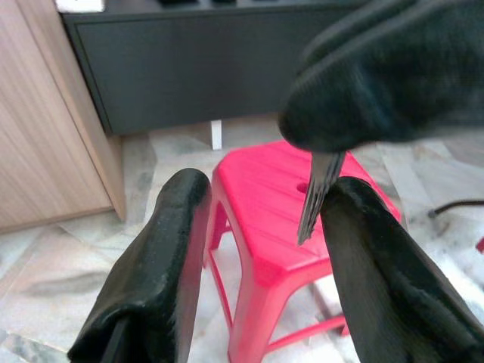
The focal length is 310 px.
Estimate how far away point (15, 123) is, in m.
0.65
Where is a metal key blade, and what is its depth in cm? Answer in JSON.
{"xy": [327, 165], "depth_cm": 8.1}
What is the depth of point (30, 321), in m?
0.79
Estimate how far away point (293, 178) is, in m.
0.57
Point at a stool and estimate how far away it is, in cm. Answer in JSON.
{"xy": [259, 181], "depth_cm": 55.7}
